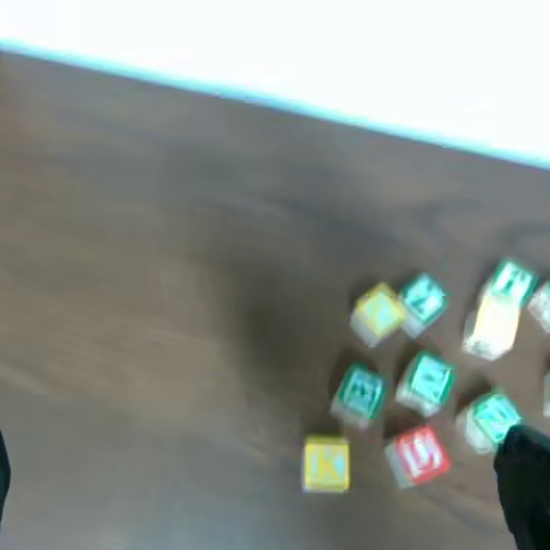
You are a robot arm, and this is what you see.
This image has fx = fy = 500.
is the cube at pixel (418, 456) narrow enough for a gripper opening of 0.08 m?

Yes

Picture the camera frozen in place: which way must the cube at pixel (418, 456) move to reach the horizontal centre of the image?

Left

